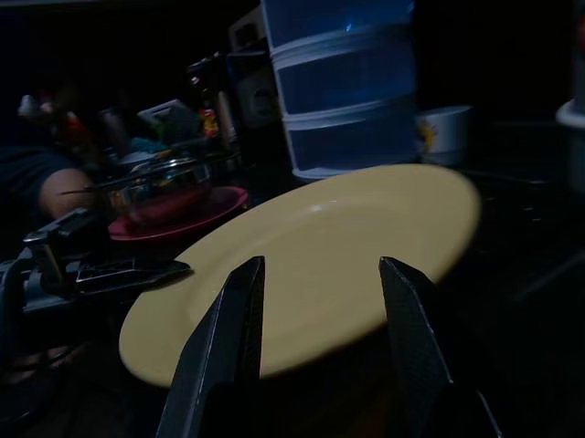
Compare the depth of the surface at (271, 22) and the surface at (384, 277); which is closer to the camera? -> surface at (384, 277)
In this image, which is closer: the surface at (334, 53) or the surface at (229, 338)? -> surface at (229, 338)
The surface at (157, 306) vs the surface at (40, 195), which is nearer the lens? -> surface at (157, 306)
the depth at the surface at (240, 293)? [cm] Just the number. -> 8.5
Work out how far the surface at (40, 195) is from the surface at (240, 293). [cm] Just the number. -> 111.9
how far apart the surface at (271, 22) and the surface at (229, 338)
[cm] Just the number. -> 61.8
